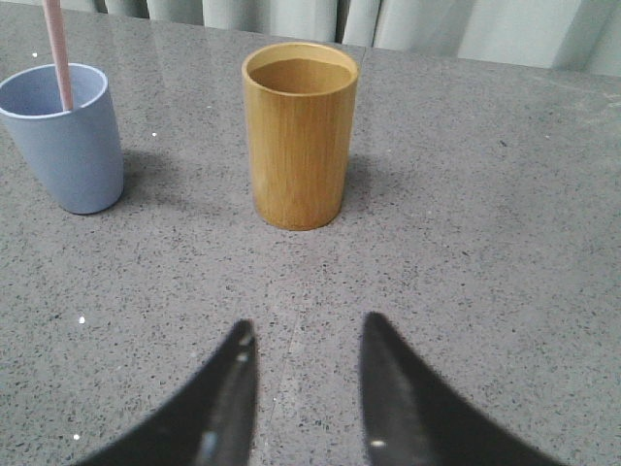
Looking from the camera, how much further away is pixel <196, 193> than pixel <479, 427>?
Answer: Around 363 mm.
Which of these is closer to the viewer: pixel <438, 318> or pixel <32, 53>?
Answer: Pixel <438, 318>.
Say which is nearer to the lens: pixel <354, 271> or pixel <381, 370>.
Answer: Pixel <381, 370>.
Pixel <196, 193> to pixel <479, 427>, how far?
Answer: Around 388 mm.
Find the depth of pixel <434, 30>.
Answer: Around 646 mm.
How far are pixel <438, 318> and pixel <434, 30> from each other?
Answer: Around 449 mm.
